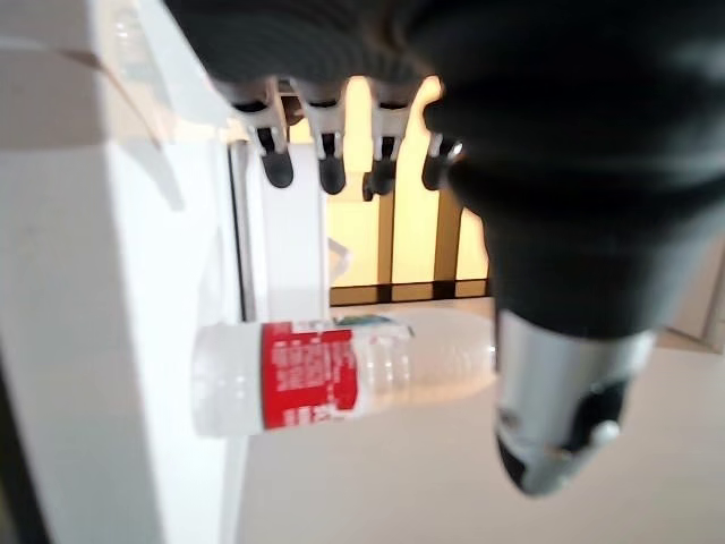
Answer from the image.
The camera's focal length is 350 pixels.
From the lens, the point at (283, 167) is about 16.3 cm away.
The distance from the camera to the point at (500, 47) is 4.8 cm.
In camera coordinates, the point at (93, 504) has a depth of 12.8 cm.
